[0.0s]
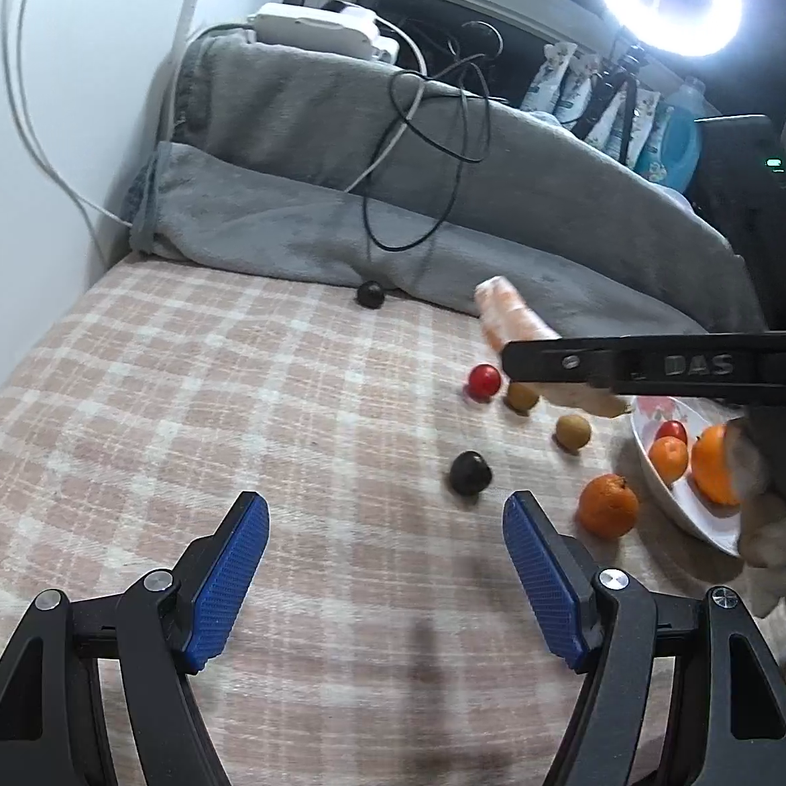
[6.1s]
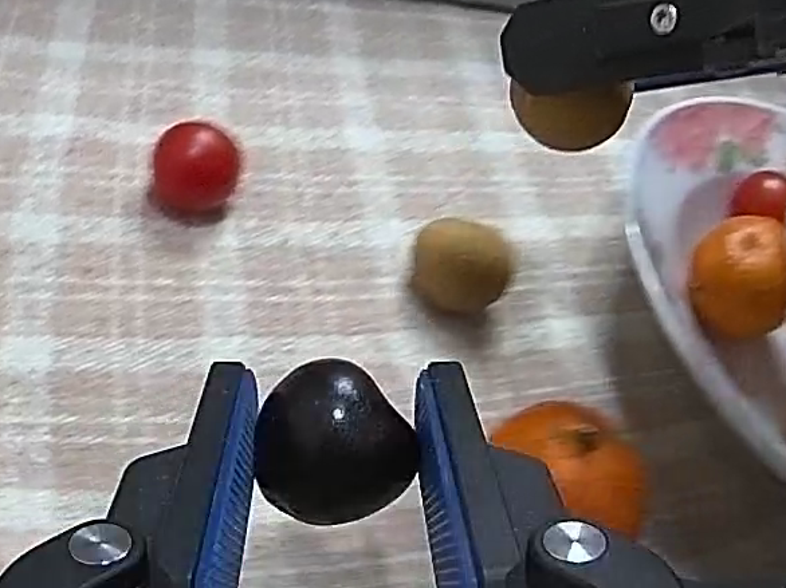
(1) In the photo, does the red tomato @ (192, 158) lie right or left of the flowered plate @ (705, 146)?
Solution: Left
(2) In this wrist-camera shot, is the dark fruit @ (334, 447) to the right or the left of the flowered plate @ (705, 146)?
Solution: Left
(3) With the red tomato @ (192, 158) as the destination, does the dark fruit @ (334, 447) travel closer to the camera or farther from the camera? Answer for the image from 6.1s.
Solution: Farther
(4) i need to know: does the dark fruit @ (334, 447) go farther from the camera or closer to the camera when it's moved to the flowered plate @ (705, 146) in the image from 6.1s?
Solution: Farther
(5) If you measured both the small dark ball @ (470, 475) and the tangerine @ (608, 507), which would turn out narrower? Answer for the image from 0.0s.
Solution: The small dark ball
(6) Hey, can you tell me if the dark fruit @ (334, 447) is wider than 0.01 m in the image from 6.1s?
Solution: Yes
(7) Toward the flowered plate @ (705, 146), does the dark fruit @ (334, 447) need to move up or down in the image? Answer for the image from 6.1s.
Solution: Up
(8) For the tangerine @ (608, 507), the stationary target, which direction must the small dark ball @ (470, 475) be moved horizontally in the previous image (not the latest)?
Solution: Right
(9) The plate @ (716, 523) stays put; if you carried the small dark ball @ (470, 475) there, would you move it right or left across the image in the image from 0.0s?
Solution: Right
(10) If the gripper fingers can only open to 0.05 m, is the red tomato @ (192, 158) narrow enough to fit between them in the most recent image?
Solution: Yes
